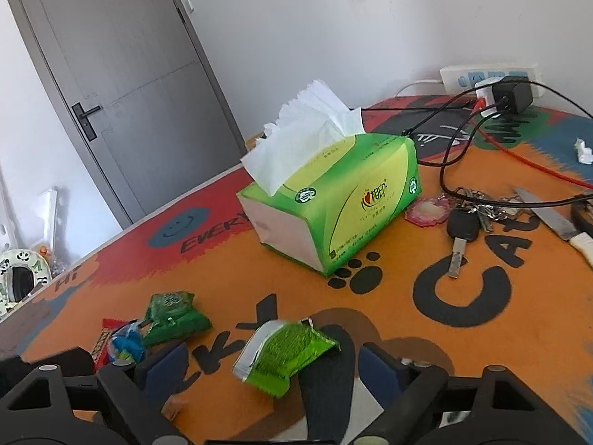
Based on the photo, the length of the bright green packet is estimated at 4.9 centimetres.
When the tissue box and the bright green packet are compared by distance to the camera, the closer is the bright green packet.
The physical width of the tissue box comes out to 7.9 centimetres.
